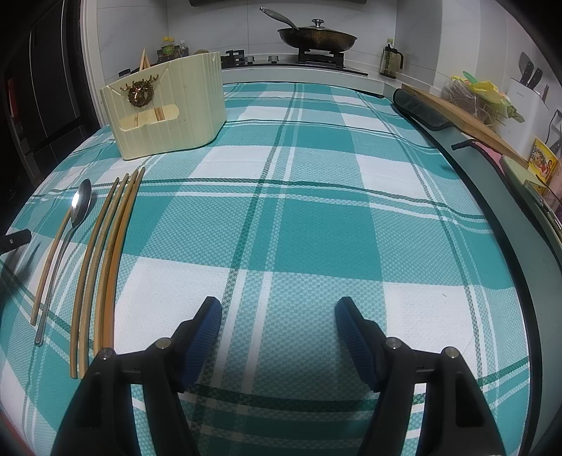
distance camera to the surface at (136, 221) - 16.5 cm
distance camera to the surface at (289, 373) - 9.6 cm
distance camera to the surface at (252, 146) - 24.1 cm
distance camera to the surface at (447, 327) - 10.2 cm
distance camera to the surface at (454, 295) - 11.5 cm
